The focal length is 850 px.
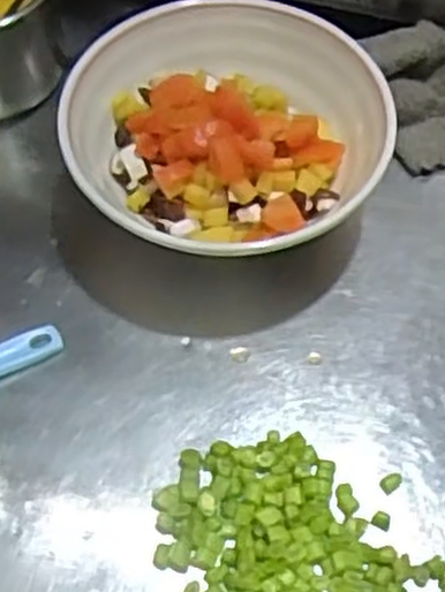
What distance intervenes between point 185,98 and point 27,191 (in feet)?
0.447

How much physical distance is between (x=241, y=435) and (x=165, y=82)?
0.233 metres

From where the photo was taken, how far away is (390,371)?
0.508 metres

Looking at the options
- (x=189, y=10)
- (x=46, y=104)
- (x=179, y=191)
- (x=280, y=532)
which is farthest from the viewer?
(x=46, y=104)

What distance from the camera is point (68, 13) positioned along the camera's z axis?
0.685m

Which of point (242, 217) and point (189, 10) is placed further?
point (189, 10)

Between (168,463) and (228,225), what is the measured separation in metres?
0.143

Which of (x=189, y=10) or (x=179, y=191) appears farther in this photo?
(x=189, y=10)

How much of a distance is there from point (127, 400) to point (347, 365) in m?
0.134

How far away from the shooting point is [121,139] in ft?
1.765

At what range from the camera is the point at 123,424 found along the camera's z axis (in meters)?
0.490

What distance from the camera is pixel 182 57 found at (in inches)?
22.06

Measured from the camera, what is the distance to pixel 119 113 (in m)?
0.541

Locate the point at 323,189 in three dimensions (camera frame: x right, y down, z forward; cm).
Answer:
(6.0, -6.3, 50.8)

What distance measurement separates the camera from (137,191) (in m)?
0.512

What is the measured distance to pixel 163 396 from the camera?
1.632ft

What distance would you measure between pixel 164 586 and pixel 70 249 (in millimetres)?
232

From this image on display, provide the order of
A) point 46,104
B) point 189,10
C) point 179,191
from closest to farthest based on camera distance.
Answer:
point 179,191 → point 189,10 → point 46,104

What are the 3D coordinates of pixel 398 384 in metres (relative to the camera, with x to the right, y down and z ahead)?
(0.105, 0.053, 0.504)

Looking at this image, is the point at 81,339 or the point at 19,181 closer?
the point at 81,339

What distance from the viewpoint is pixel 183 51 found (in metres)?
0.560

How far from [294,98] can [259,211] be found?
0.109 meters

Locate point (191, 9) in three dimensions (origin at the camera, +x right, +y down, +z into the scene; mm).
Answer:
(-20, -183, 552)
